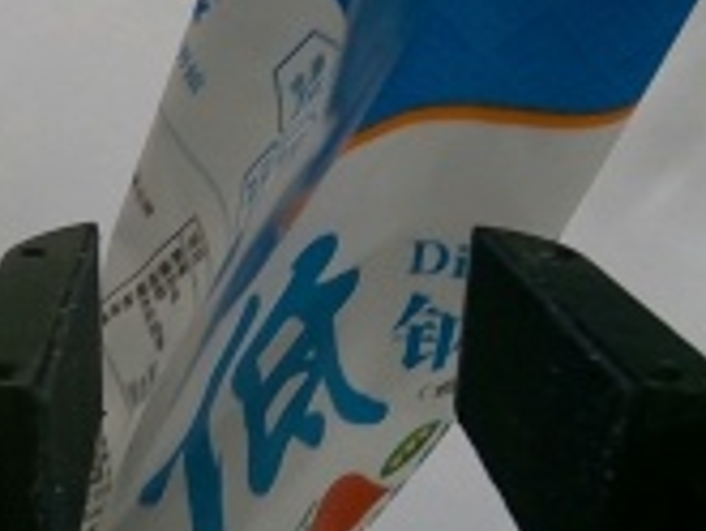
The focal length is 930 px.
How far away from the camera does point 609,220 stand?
302 mm

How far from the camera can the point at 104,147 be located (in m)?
0.257

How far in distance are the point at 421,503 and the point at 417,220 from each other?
0.123 meters

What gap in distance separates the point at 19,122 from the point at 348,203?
0.539 ft

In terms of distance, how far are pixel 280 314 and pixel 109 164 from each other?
0.144 meters

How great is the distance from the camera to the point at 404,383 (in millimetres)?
135

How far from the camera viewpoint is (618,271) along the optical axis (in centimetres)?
29.0

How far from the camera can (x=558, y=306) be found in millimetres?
88

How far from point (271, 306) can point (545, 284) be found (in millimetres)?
45

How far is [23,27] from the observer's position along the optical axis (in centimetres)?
27.4

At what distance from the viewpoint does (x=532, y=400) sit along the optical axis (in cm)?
9.1

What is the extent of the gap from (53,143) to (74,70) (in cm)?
3.0

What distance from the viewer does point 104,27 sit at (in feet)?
0.933

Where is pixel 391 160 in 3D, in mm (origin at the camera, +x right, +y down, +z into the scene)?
(4, -13, 120)

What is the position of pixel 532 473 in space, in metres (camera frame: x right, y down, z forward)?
(0.016, 0.020, 0.091)

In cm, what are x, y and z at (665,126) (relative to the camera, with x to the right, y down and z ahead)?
(10.3, -4.7, 33.7)

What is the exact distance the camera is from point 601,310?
3.48 inches
